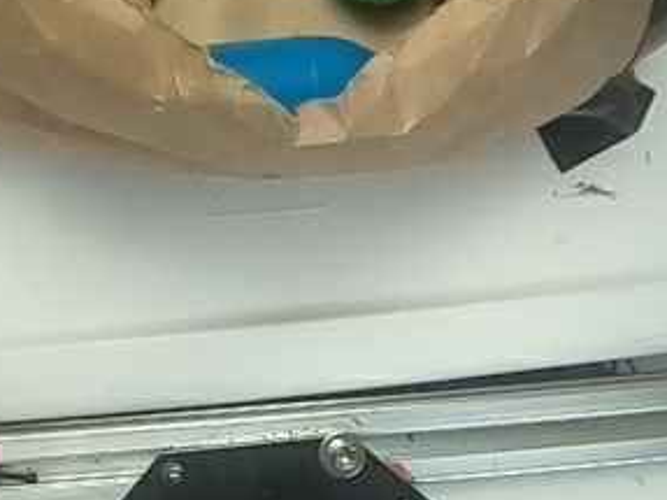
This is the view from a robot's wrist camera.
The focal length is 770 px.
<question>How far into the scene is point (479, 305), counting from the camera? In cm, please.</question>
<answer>Approximately 27.6 cm</answer>
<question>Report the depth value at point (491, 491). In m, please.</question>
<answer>Approximately 0.269 m</answer>
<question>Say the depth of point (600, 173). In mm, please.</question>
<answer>Approximately 291 mm</answer>
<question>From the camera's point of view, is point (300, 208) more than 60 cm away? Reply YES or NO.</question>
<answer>NO</answer>
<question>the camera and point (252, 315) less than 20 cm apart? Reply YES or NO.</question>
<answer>NO</answer>
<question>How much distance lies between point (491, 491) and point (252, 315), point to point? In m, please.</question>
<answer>Approximately 0.103 m</answer>
